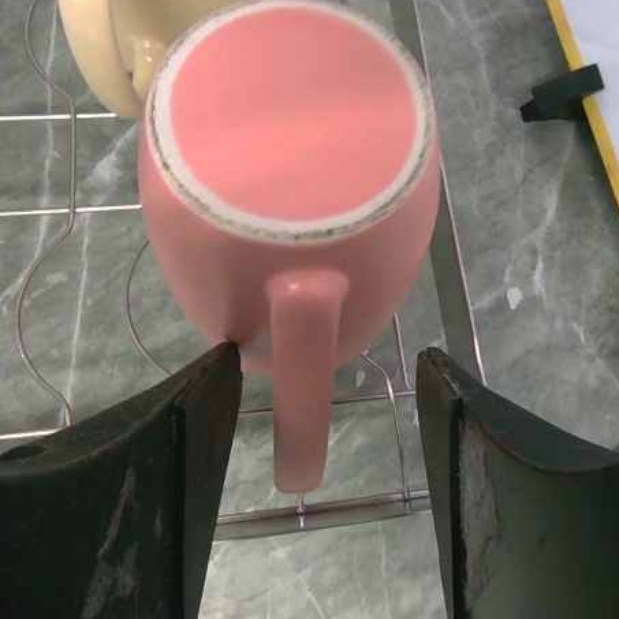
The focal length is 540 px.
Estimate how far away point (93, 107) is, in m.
0.262
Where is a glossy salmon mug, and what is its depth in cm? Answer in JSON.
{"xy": [289, 141], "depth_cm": 10.4}
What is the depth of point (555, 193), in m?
0.279
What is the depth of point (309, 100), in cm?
10.7
